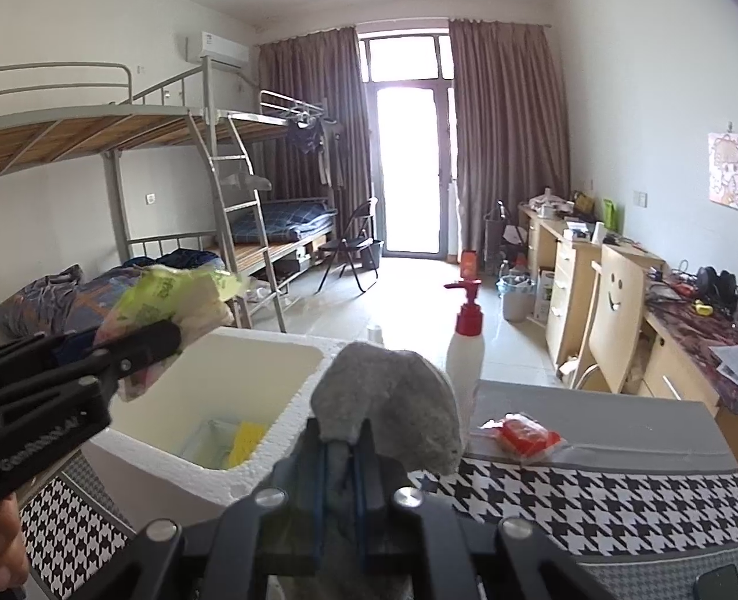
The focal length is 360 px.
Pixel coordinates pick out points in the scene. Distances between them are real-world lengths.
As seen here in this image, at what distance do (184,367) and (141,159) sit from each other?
9.278 ft

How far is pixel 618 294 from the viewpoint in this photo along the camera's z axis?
37.37 inches

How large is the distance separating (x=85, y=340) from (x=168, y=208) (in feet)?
10.08

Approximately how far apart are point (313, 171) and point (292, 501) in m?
4.01

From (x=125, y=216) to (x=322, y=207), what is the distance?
80.62 inches

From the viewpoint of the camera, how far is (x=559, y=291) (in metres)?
1.81

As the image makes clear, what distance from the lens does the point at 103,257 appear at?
6.692 feet

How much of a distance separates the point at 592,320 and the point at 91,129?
251.7 cm

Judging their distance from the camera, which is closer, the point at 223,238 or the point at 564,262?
the point at 564,262

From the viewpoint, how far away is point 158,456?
16.4cm

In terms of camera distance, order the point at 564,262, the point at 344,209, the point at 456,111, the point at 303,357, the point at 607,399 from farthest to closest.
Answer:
the point at 344,209, the point at 456,111, the point at 564,262, the point at 607,399, the point at 303,357

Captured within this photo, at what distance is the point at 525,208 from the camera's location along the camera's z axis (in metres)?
2.95

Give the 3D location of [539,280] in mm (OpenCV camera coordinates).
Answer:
(1228, -163, 2352)

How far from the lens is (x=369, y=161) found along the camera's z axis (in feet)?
11.87

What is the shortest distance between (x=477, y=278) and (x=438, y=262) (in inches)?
24.39

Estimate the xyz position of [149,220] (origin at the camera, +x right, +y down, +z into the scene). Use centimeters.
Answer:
(-175.0, -69.6, 244.3)

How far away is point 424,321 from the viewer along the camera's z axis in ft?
8.26

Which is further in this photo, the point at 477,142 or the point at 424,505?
the point at 477,142

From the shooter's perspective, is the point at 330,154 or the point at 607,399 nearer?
the point at 607,399

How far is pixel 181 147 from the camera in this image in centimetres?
269.3

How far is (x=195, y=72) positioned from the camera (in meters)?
1.66

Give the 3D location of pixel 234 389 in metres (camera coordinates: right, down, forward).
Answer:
(-0.131, 0.085, 0.321)

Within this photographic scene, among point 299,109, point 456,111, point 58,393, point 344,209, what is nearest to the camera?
point 58,393
